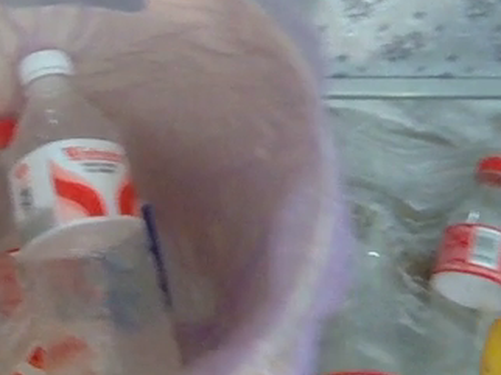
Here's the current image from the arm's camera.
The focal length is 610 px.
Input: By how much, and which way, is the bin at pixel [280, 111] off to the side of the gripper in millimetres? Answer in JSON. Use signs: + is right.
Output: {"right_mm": 54}
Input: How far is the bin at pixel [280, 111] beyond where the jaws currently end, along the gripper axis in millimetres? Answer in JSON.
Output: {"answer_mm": 205}
